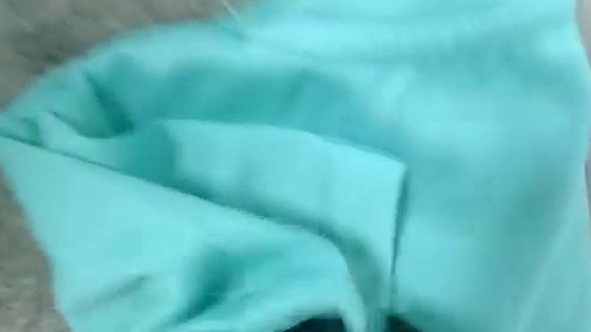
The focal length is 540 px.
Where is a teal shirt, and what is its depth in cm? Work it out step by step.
Pixel: (455, 129)
Endpoints: (38, 242), (590, 231)
Size in pixels = sqrt((590 - 38)^2 + (242 - 231)^2) = 552 px
Actual size ≈ 13.6 cm
Depth = focal length * actual size / size in pixels = 540 * 13.6 / 552 = 13.3 cm
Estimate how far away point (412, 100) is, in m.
0.128
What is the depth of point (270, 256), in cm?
13.0
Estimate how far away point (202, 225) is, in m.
0.124
